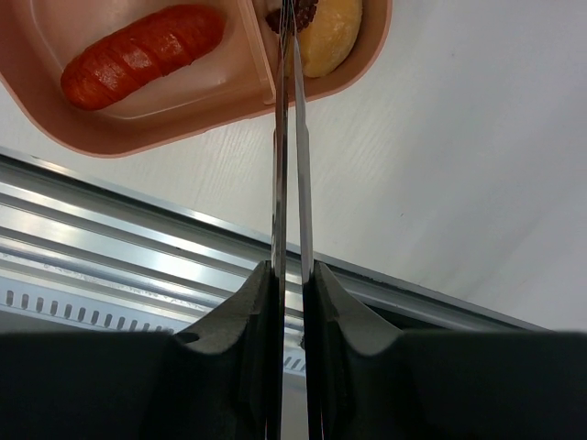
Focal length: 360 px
Operator: What's the camera depth reading for the surface at (290,351) in mm?
Robot: 363
Operator: Does the pink lunch box at (183,133) fall at a range of less than 78 mm from the camera? Reply YES or NO.
Robot: NO
Operator: Need depth of the red sausage at (142,55) from the camera. Give it in mm.
Robot: 174
Operator: Judging by depth only, is the surface at (462,314) nearer to the viewer than the surface at (48,240)? Reply YES or NO.
Robot: NO
